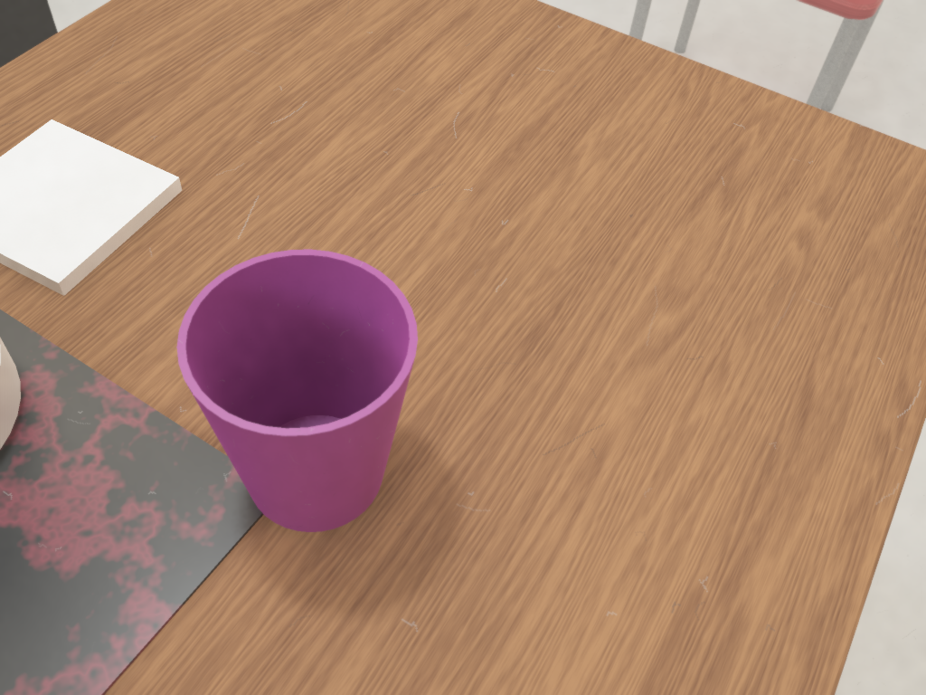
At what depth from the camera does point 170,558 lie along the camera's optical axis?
375 mm

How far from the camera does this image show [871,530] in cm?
40.7

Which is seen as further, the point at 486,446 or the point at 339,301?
the point at 486,446

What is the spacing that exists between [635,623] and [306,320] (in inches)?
7.28

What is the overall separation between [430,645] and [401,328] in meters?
0.13

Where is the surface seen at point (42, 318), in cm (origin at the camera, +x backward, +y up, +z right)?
(-44.9, 1.5, -20.9)

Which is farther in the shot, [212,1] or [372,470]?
[212,1]

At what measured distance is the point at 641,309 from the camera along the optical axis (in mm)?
479

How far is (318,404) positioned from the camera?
413mm

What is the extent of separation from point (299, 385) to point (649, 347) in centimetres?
18.0

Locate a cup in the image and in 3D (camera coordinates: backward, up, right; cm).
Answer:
(302,374), at (-39.8, -1.2, -7.1)

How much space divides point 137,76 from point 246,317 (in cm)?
28.9

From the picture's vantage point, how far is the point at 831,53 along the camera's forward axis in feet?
5.41

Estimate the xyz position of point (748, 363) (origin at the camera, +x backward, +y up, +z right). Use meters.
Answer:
(-0.462, -0.008, 0.146)

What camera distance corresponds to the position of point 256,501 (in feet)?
1.25

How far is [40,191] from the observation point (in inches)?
19.27

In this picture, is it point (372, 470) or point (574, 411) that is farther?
point (574, 411)

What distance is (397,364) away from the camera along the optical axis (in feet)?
1.16
